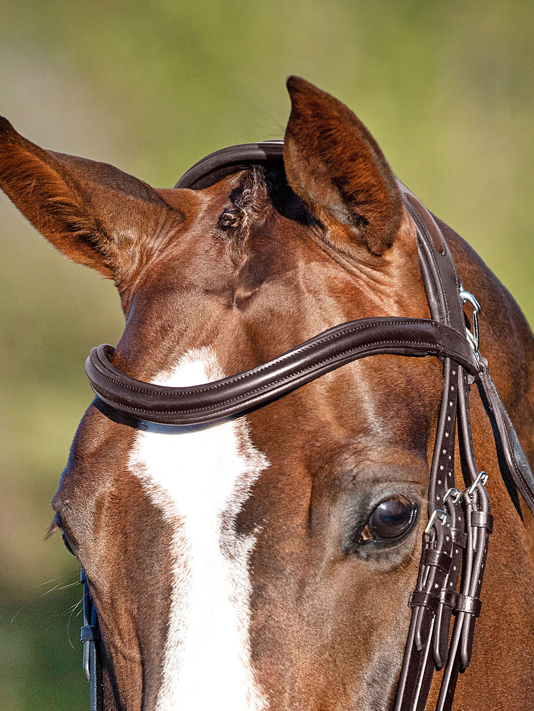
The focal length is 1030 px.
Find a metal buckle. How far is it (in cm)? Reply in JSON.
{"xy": [475, 313], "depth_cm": 77.3}
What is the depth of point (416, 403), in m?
0.695
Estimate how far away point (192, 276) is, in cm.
74.0
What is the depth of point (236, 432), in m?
0.671
